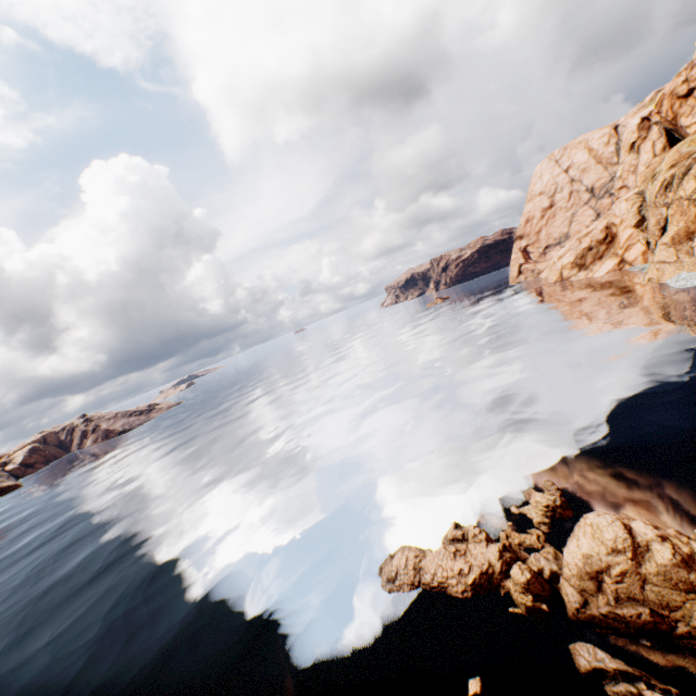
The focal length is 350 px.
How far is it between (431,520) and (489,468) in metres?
5.09

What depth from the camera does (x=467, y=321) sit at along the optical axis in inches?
2638

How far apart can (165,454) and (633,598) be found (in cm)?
6426

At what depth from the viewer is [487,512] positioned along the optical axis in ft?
57.7

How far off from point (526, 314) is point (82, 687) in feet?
193

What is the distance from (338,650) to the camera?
13695 mm

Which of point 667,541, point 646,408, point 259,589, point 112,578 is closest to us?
point 667,541

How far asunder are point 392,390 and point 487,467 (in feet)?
74.3

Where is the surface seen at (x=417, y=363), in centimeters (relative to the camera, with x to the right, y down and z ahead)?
(1018, 233, 5131)

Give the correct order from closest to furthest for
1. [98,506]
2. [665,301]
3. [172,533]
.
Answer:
1. [172,533]
2. [665,301]
3. [98,506]

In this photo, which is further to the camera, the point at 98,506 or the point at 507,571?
the point at 98,506

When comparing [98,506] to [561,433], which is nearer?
[561,433]

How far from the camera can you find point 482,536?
15.2 meters

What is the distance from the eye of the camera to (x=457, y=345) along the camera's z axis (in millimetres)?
52438

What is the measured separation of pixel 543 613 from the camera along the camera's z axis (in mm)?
12016

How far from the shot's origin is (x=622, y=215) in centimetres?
5944

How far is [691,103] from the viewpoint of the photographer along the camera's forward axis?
5200 cm

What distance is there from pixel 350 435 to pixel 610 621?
25.2 metres

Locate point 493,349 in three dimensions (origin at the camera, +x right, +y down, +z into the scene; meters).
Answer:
(18.08, 0.20, 43.34)

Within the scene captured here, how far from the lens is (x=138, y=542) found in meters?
30.4

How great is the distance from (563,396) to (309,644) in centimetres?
2255

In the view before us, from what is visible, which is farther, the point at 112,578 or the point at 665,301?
the point at 665,301

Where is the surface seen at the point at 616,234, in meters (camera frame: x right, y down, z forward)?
(46.36, -19.65, 60.19)
